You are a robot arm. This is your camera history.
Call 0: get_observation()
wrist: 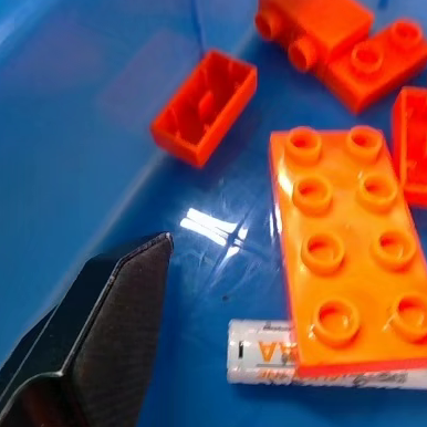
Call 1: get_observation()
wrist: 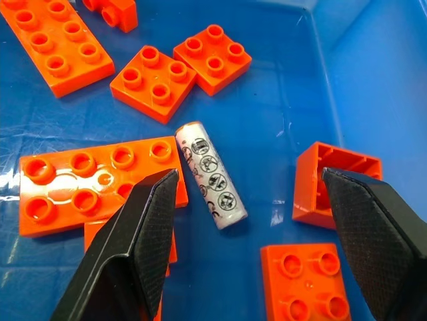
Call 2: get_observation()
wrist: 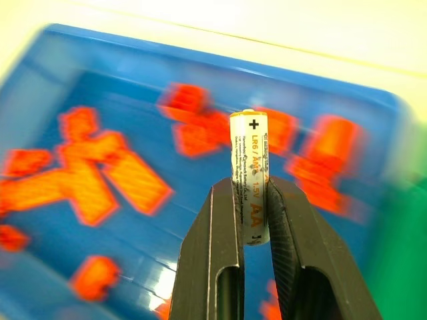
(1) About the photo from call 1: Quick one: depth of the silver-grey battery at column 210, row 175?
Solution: 12 centimetres.
